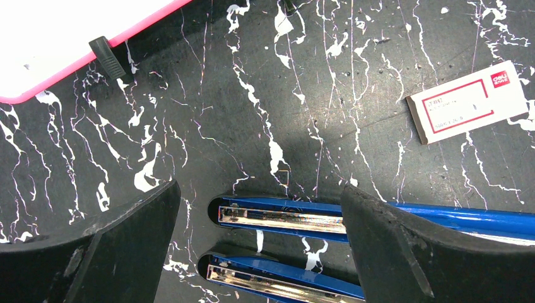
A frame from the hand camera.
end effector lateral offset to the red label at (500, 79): 6.7 inches to the right
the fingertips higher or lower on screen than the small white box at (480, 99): lower
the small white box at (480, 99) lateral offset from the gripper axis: 6.2 inches to the right
